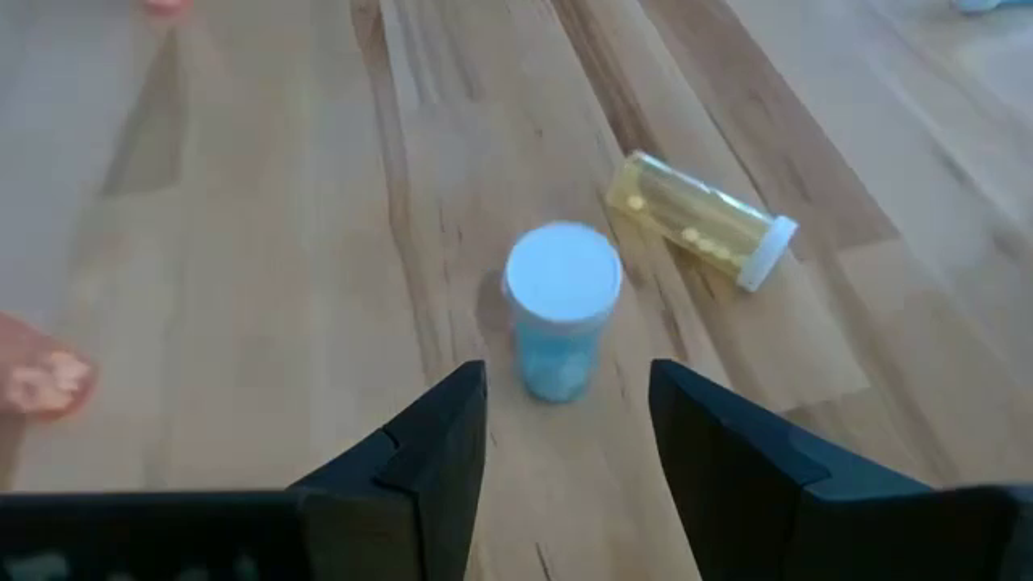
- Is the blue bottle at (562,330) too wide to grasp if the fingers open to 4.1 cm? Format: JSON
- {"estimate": false}
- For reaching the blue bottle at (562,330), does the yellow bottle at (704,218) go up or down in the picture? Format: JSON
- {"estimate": "down"}
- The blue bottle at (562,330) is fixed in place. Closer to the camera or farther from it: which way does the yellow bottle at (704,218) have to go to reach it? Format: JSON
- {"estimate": "closer"}
